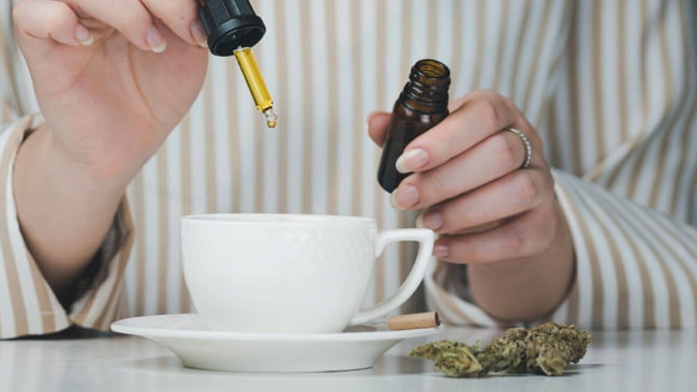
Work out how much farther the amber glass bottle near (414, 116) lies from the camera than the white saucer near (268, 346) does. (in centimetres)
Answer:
11.9cm.
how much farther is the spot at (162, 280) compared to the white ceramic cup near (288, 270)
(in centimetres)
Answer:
41.8cm.
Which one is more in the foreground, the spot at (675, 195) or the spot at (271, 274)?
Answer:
The spot at (271, 274).
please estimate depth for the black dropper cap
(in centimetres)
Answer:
75.9cm.
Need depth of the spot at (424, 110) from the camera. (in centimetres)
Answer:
81.6cm.
